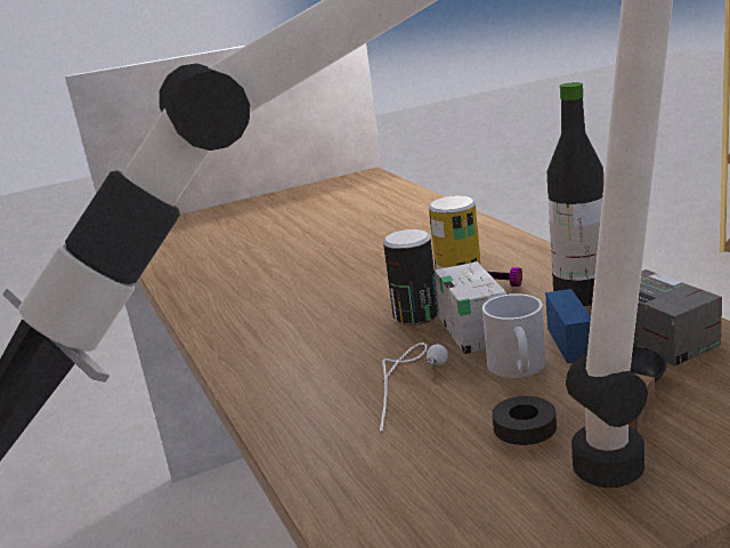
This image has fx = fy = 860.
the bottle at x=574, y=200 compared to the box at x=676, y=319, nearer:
the box
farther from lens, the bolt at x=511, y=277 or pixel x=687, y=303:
the bolt at x=511, y=277
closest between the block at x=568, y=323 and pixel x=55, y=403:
the block at x=568, y=323
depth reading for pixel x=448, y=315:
45 inches
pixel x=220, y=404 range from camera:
42 inches
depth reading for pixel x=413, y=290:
46 inches
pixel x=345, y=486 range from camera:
34 inches
